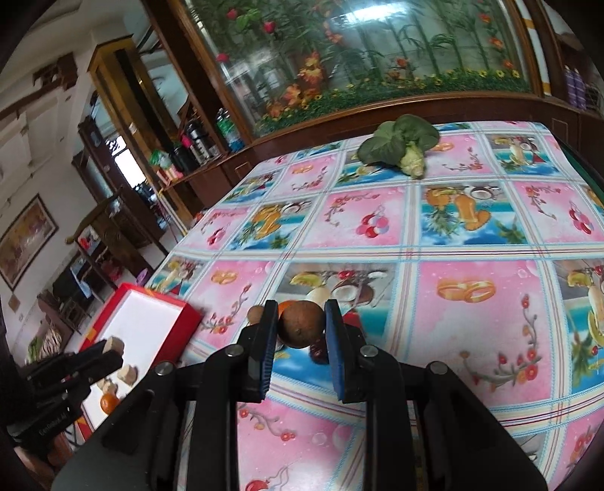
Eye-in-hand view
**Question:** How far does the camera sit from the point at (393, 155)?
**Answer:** 30.7 centimetres

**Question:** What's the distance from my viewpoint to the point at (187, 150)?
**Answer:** 153.5 centimetres

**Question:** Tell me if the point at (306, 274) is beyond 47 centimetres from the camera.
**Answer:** no

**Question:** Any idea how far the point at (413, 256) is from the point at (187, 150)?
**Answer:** 182.4 centimetres

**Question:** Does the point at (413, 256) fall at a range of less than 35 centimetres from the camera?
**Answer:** yes

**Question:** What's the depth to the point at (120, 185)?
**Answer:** 271.2 centimetres

